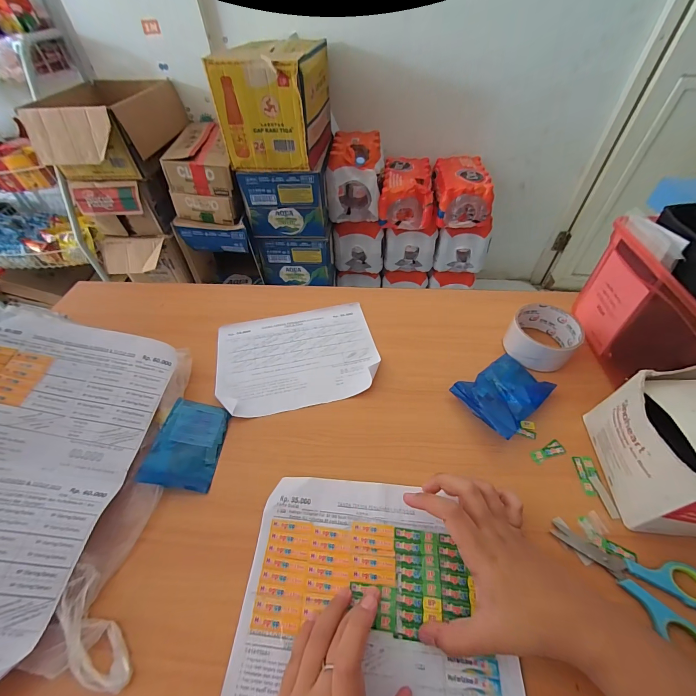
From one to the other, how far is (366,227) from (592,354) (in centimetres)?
99.0

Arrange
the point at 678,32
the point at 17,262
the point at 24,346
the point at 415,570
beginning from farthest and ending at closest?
the point at 17,262, the point at 678,32, the point at 24,346, the point at 415,570

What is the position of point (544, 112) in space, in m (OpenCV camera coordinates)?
(0.774, -0.927, 1.253)

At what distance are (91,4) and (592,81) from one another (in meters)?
1.845

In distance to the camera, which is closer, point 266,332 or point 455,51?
point 266,332

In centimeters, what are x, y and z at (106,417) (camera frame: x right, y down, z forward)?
(-26.0, 7.5, 34.3)

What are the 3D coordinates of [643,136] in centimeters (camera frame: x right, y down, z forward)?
(112.3, -80.5, 121.2)

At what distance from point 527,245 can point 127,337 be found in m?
1.762

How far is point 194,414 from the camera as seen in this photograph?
36.4 centimetres

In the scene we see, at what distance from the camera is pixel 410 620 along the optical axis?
25.8 cm

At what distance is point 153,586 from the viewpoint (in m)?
0.280

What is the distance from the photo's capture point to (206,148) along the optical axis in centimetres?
111.7

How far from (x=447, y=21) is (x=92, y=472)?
1655 millimetres

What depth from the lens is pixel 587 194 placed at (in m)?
1.381

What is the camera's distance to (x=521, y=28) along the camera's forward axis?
1121 mm

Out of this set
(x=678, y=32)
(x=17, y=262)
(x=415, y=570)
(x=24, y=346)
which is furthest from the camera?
(x=17, y=262)

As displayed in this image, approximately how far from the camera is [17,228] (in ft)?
4.614

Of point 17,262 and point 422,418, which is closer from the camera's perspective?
point 422,418

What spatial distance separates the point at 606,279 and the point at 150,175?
132.8 centimetres

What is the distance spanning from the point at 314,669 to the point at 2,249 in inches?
71.87

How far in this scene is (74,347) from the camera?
1.222ft

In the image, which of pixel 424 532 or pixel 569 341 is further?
pixel 569 341

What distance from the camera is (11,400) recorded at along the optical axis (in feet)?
1.092
